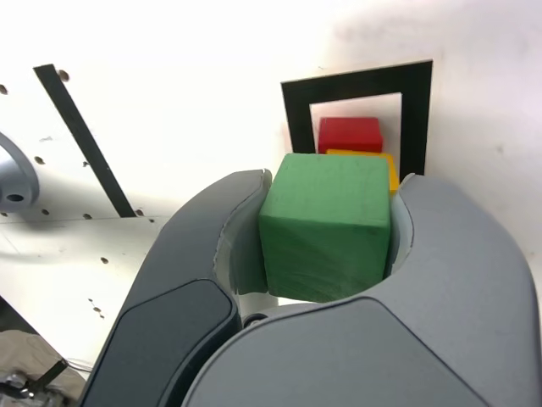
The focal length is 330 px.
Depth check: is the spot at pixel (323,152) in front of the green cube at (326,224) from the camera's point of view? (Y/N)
N.

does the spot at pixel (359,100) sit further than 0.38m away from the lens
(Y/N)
N.

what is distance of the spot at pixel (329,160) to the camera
0.116m.

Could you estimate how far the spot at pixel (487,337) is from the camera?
0.054m.

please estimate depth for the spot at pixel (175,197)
0.310m.

